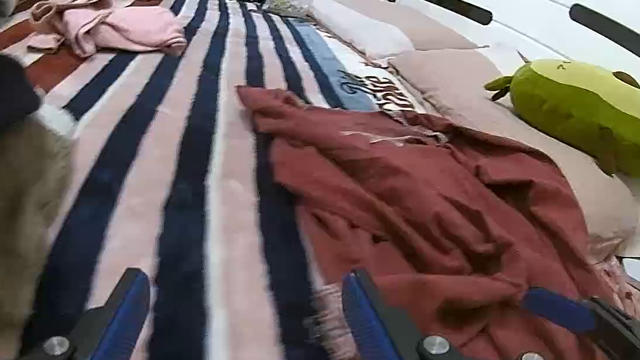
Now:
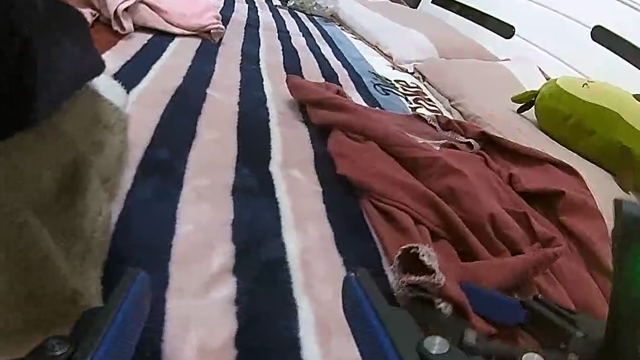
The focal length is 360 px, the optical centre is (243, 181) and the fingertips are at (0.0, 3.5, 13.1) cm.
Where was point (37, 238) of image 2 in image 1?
out of view
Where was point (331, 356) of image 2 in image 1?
out of view
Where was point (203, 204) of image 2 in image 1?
[135, 220]
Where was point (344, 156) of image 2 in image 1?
[284, 163]
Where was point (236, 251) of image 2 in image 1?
[160, 263]
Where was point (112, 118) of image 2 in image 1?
[55, 147]
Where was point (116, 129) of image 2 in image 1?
[59, 156]
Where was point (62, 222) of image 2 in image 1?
[5, 242]
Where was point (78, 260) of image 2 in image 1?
[16, 275]
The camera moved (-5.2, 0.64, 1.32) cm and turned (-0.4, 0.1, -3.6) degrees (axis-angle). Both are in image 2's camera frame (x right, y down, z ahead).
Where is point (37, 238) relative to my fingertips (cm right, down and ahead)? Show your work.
Match in image 1: out of view, so can't triangulate
Depth ≈ 11.5 cm
Right of the camera ≈ -7.5 cm
Down from the camera ≈ 2.1 cm
From the fingertips = (right, down, depth) - fingertips = (-7.5, 2.1, 11.5) - (0.0, 3.5, 13.1) = (-7.5, -1.4, -1.6) cm
Between the fingers? no
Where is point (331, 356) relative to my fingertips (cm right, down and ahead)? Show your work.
Match in image 1: out of view, so can't triangulate
Depth ≈ 16.3 cm
Right of the camera ≈ 4.5 cm
Down from the camera ≈ 8.9 cm
From the fingertips = (right, down, depth) - fingertips = (4.5, 8.9, 16.3) - (0.0, 3.5, 13.1) = (4.5, 5.4, 3.2) cm
Between the fingers? no
